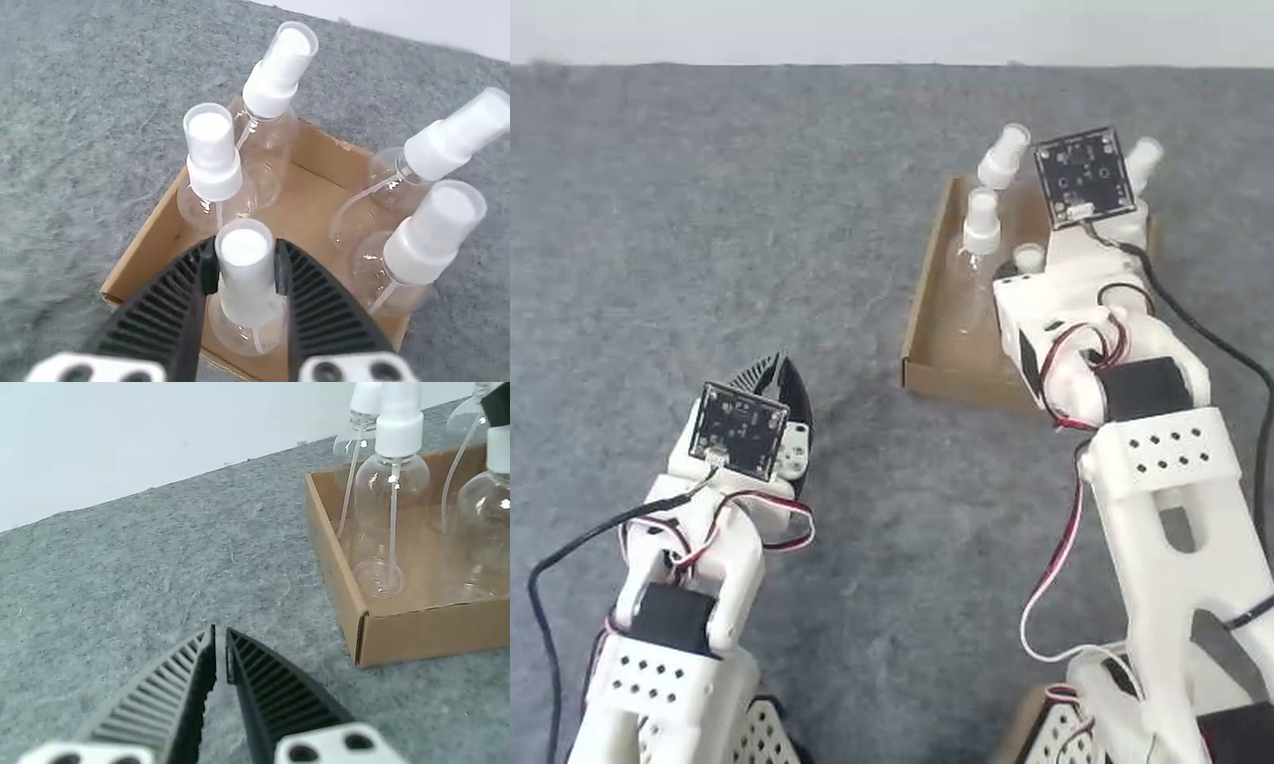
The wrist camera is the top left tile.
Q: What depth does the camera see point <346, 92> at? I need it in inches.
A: ~12.8 inches
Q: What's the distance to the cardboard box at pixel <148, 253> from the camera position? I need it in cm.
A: ~21.5 centimeters
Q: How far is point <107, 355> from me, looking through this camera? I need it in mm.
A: ~75 millimeters
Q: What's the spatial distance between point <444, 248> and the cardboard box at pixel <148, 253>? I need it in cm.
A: ~16.0 centimeters
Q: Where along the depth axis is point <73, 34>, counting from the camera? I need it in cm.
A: ~33.7 centimeters
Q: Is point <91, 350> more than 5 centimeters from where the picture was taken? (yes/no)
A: yes
